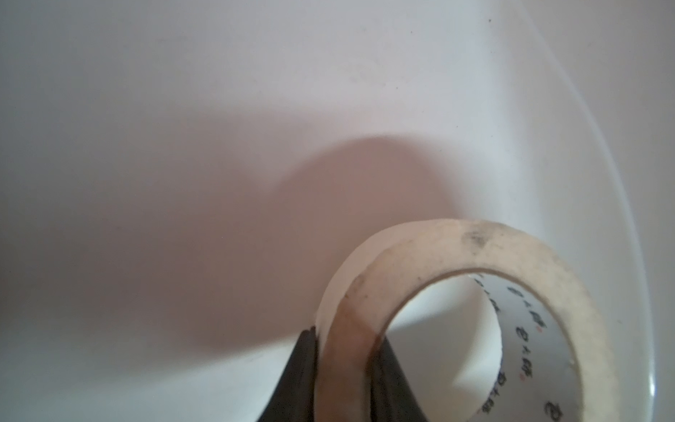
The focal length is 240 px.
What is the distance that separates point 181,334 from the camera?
102 millimetres

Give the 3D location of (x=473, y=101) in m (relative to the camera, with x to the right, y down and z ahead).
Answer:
(0.073, -0.055, 0.127)

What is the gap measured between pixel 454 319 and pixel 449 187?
0.062m

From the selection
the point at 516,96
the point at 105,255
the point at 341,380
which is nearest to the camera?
the point at 341,380

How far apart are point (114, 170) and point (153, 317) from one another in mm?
57

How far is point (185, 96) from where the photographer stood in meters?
0.105

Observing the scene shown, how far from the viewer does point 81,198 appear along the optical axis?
9.4 centimetres

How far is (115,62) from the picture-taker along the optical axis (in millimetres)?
99

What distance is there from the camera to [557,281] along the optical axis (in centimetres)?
8.7

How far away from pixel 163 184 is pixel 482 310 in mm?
157

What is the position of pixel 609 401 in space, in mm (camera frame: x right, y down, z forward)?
(97, 64, 86)

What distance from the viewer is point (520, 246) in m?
0.086

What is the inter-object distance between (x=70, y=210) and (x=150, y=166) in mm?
31

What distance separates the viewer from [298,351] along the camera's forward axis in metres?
0.083

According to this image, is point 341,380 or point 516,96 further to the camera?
point 516,96

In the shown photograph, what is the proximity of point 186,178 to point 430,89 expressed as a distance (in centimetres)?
12.4

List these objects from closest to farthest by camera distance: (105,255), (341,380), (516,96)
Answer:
(341,380) → (105,255) → (516,96)

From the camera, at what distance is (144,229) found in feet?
0.326

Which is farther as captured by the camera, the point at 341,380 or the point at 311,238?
the point at 311,238

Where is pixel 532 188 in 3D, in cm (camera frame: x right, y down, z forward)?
(10.3, -1.1, 12.6)

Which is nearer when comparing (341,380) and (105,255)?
(341,380)

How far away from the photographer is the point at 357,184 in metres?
0.121

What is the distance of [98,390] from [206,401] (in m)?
0.038
